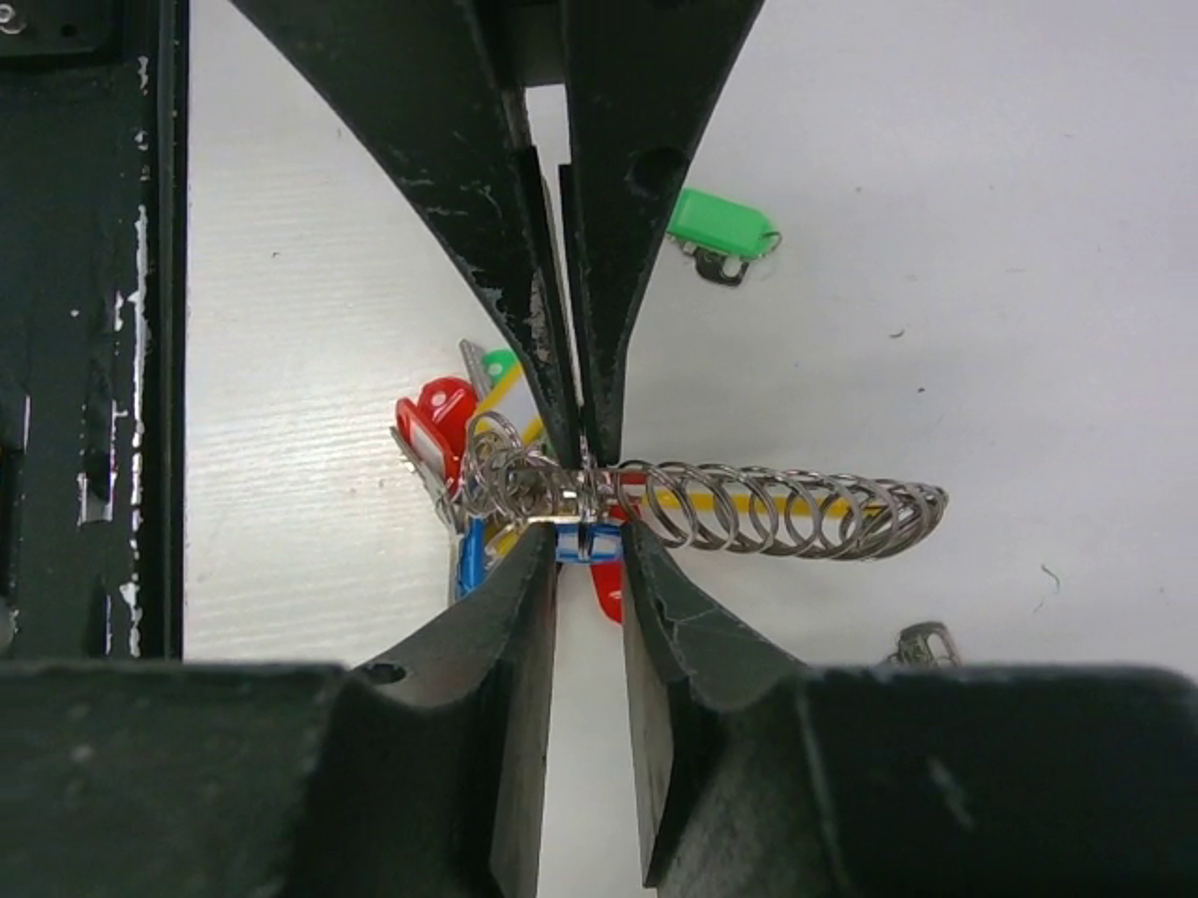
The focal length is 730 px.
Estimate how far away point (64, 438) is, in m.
0.254
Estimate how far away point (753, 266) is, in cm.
28.7
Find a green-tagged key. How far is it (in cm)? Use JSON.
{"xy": [725, 229], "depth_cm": 28.3}
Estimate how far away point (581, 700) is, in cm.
24.4
